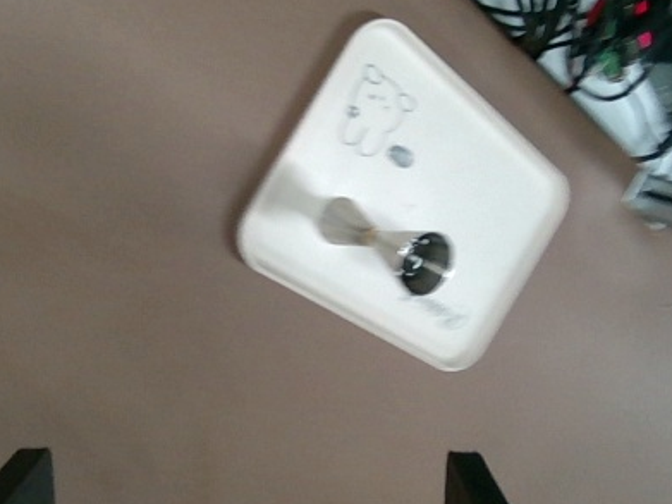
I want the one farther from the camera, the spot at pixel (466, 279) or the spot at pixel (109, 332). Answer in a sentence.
In terms of distance to the camera, between the spot at pixel (466, 279) and the spot at pixel (109, 332) the larger belongs to the spot at pixel (466, 279).
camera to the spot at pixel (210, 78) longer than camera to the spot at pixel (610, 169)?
No
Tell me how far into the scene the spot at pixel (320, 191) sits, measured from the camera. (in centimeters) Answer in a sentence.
The spot at pixel (320, 191) sits 53.3 centimeters from the camera.
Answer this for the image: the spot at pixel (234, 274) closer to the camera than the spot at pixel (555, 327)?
Yes
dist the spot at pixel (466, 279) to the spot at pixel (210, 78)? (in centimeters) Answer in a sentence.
The spot at pixel (210, 78) lies at a distance from the spot at pixel (466, 279) of about 32.3 centimeters.
